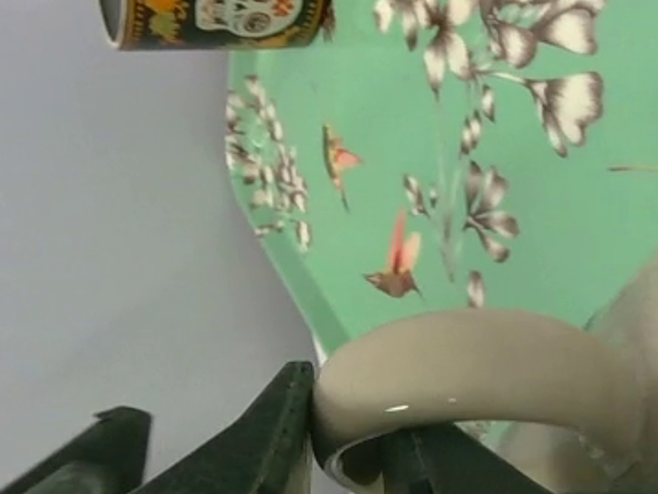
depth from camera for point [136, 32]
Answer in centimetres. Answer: 39.0 centimetres
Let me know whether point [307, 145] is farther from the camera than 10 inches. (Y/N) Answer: Y
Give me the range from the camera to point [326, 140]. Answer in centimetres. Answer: 44.5 centimetres
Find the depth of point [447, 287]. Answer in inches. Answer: 13.6 inches
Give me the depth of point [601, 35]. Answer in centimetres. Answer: 24.0 centimetres
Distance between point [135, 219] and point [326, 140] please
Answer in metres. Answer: 0.183 metres
